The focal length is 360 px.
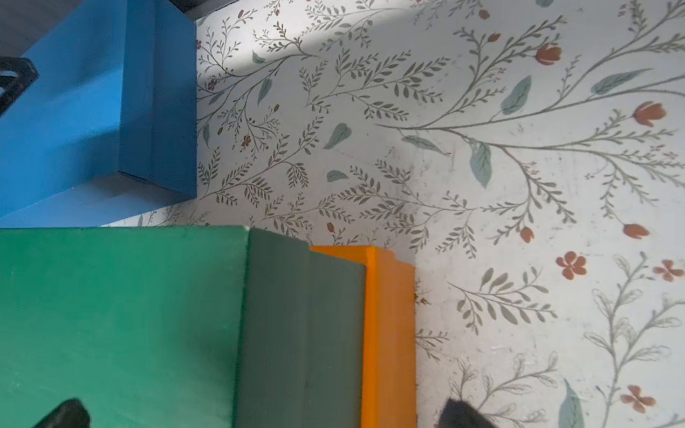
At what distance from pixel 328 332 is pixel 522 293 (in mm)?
187

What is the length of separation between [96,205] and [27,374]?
0.336 m

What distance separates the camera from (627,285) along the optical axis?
276 mm

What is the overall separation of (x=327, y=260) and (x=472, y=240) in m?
0.184

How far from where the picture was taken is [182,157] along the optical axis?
16.59 inches

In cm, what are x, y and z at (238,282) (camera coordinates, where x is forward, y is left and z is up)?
(10.4, 3.2, -1.9)

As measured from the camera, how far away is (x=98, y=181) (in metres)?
0.343

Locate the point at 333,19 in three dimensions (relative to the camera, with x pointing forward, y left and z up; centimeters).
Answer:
(40.2, 1.4, 19.7)

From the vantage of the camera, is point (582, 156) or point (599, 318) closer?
point (599, 318)

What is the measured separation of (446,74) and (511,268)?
16.1 centimetres

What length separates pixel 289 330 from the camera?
12.6 centimetres

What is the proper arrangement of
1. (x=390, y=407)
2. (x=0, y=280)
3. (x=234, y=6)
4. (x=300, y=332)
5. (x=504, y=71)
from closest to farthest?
(x=300, y=332)
(x=0, y=280)
(x=390, y=407)
(x=504, y=71)
(x=234, y=6)

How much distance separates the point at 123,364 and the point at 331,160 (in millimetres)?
283

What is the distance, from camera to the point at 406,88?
0.357 meters

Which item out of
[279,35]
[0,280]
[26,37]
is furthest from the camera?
[26,37]

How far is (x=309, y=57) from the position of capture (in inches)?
15.93

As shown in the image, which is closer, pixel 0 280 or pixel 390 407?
pixel 0 280

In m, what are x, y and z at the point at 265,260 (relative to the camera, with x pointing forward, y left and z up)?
(0.113, 0.025, -0.014)

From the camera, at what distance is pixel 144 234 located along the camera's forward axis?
0.124 metres

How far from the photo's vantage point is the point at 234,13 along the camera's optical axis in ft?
1.518

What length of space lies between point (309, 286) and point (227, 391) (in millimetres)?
51

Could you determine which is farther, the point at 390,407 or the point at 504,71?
the point at 504,71

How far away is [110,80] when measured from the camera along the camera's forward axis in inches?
14.04
